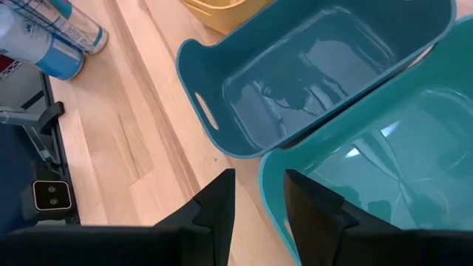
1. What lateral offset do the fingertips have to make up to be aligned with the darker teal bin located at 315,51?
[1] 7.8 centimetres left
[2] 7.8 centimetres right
2
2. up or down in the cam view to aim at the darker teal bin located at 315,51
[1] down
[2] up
2
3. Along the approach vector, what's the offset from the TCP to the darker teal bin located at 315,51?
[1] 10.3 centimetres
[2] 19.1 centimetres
2
